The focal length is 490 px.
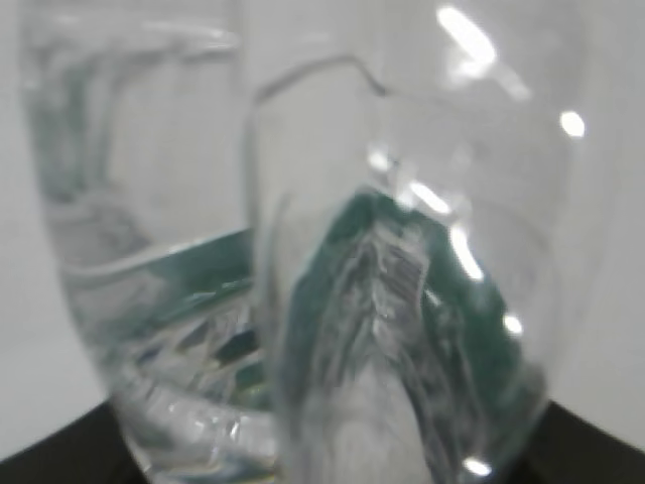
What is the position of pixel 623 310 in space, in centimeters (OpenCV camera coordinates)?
(19.5, 5.6, 32.6)

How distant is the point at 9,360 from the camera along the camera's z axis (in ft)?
0.861

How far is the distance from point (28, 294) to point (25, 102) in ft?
0.336

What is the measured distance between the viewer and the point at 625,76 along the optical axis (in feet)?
1.175

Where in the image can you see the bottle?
[333,283]

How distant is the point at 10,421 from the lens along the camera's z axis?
0.260 m

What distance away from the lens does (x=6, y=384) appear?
0.855 ft

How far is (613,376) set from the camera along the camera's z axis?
1.049 ft

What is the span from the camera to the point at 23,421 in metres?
0.265

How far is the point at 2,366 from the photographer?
0.259 meters

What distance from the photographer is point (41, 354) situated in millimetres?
275

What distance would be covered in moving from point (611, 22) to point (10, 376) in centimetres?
45.8

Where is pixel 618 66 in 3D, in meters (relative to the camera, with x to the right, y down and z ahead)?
(0.215, -0.116, 0.365)
